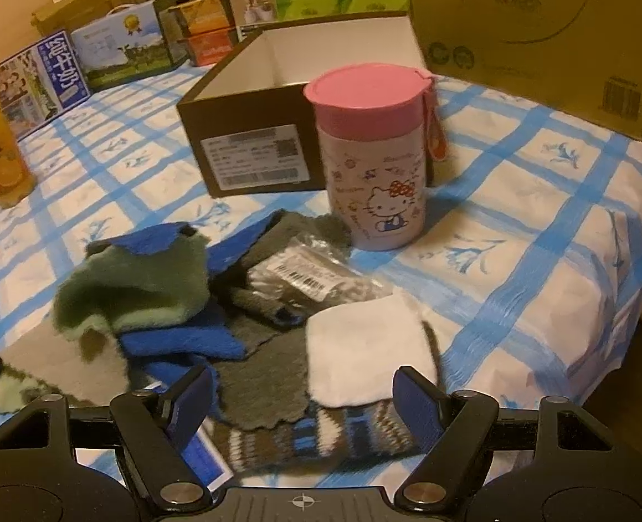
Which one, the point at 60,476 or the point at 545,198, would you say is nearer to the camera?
the point at 60,476

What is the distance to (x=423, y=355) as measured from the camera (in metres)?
0.233

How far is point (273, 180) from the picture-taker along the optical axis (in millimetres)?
425

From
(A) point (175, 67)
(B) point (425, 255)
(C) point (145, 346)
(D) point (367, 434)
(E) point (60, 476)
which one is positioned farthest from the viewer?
(A) point (175, 67)

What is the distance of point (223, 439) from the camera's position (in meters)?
0.230

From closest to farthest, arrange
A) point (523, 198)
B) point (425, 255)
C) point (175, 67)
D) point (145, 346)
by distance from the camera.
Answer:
point (145, 346) < point (425, 255) < point (523, 198) < point (175, 67)

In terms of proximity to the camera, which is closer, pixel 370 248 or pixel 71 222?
pixel 370 248

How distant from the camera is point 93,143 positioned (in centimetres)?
66.8

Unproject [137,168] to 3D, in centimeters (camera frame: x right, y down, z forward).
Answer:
(-26.6, -13.7, 55.1)

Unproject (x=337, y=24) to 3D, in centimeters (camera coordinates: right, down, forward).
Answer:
(3.0, -38.2, 59.3)

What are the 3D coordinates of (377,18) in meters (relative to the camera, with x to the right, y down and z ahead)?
(0.094, -0.388, 0.577)

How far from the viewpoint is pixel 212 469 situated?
21.9 centimetres

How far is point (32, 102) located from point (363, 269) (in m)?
1.023

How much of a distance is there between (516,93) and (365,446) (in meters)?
0.555

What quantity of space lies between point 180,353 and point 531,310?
25.7cm

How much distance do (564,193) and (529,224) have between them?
0.072 m

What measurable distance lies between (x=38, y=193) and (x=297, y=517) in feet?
2.350

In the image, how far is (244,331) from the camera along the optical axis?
0.984ft

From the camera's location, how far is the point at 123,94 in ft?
2.893

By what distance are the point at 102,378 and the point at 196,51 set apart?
2.892ft

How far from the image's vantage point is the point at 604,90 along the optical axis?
0.423m

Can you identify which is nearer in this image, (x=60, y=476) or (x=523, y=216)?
(x=60, y=476)

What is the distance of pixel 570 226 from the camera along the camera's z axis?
33.0 cm
